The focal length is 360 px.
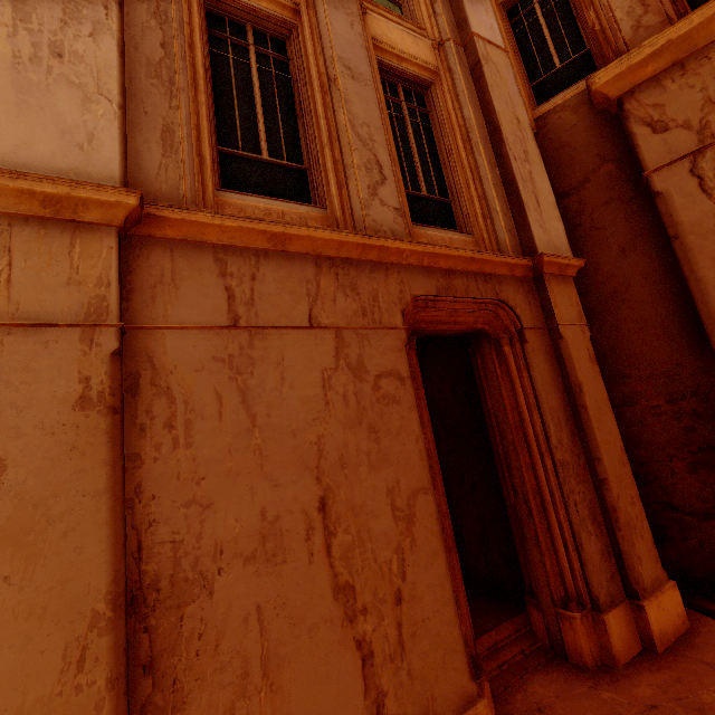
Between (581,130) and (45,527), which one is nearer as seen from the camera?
(45,527)

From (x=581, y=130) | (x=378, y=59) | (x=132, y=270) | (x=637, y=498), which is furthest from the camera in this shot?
(x=581, y=130)

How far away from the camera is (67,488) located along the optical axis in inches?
78.8

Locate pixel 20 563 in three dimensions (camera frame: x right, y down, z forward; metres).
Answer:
(-1.73, 1.06, 1.84)

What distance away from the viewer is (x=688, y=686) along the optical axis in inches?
130

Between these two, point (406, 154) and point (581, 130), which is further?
point (581, 130)

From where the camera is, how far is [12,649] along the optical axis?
175cm

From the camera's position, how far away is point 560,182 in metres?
6.27

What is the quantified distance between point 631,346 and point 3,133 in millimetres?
7325

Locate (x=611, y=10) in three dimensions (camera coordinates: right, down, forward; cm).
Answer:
(414, -566, 583)

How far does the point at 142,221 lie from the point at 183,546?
7.60 ft

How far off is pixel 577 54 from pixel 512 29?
5.31 feet

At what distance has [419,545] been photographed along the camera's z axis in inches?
121

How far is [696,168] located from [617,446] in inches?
158

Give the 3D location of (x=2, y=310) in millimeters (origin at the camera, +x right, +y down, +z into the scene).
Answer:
(-2068, -277, 2084)

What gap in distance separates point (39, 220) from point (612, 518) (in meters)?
6.00

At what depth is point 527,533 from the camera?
168 inches

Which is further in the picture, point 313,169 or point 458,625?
point 313,169

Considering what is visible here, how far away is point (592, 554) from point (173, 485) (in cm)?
439

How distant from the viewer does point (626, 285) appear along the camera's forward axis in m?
5.59

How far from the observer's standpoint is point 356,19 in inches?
184

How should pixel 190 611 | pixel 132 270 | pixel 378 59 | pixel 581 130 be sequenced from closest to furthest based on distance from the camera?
1. pixel 190 611
2. pixel 132 270
3. pixel 378 59
4. pixel 581 130

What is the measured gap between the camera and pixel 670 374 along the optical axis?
5184 millimetres
